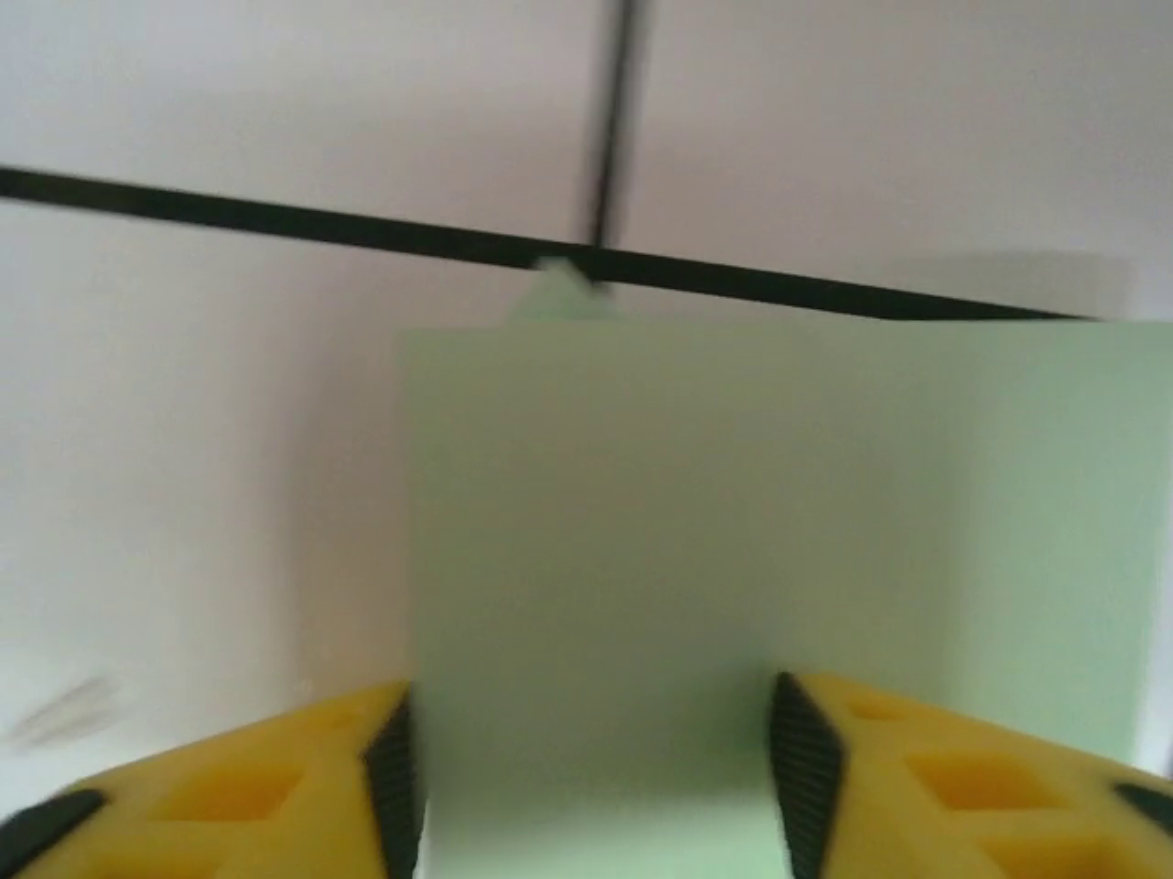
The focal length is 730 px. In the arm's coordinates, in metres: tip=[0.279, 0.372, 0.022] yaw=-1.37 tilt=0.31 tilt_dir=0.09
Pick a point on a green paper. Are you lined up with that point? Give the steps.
Green paper: pixel (735, 550)
Spot straight below the gripper: (599, 685)
Gap right in the picture ≈ 0.019 m
Gap up in the picture ≈ 0.019 m
Picture right, in the arm's axes = (cos(yaw), sin(yaw)) = (cos(-1.37), sin(-1.37)) = (0.199, -0.980)
Picture up, in the arm's axes = (-sin(yaw), cos(yaw)) = (0.980, 0.199)
Move = gap right × picture right + gap up × picture up = 0.019 × (0.199, -0.980) + 0.019 × (0.980, 0.199) = (0.022, -0.015) m
New position = tip + move = (0.279, 0.372) + (0.022, -0.015) = (0.301, 0.357) m
Distance to move = √(0.022² + (-0.015)²) = 0.027 m
Lined up (within 0.02 m)? 0.027 ≥ 0.02, so no
